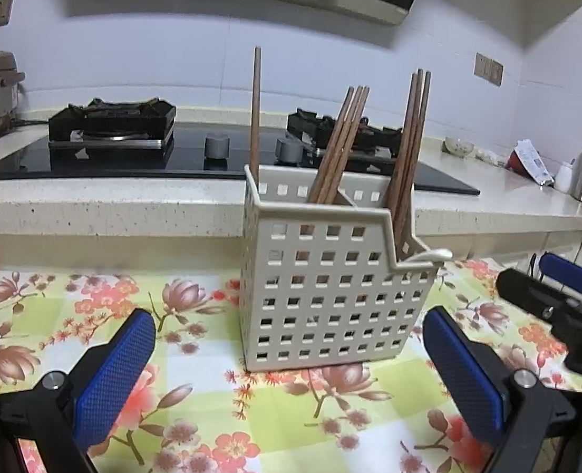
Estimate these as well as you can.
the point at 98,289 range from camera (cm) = 29.9
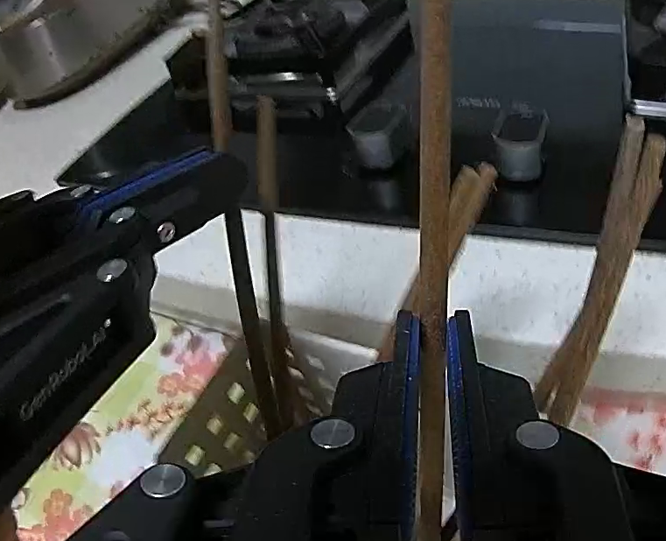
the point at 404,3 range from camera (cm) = 57.7
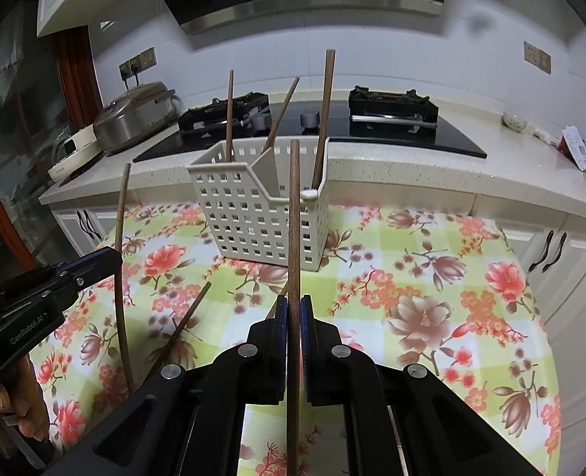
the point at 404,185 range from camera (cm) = 35.5
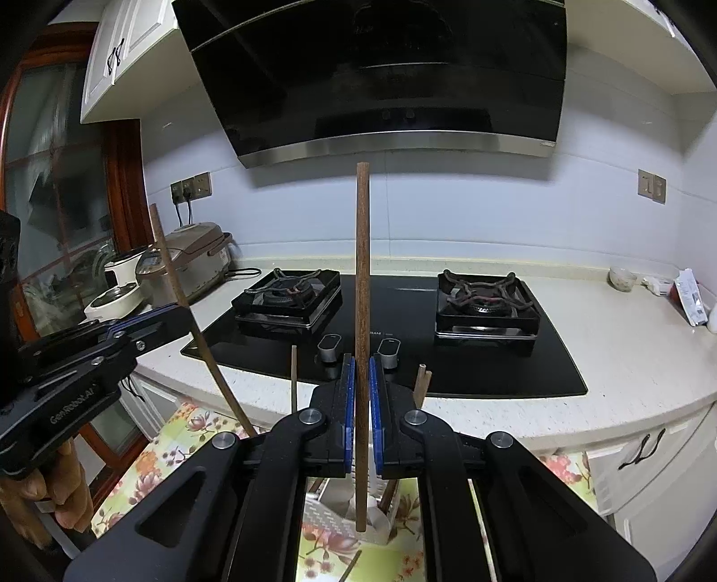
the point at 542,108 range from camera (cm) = 43.1
